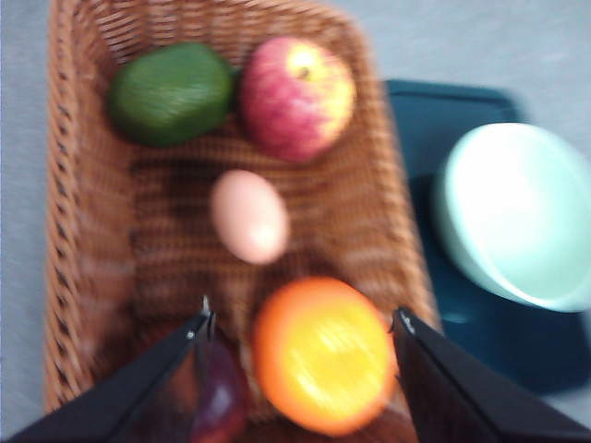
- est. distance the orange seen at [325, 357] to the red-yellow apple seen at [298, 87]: 15.1 cm.
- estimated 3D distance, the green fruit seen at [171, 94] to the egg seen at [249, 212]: 7.9 cm.
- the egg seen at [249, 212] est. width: 4.7 cm.
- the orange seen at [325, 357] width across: 8.4 cm.
